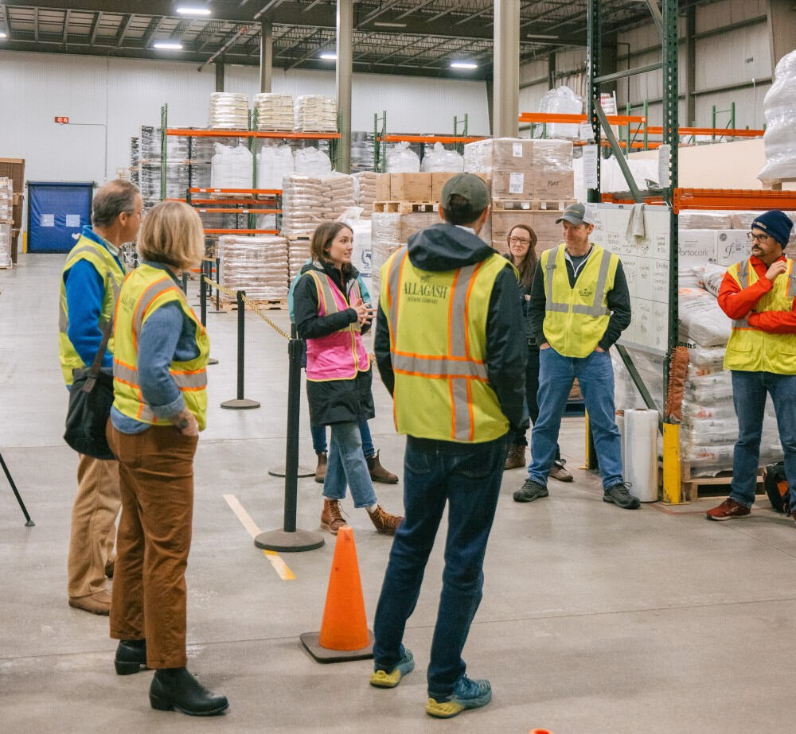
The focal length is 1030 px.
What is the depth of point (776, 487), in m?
6.457
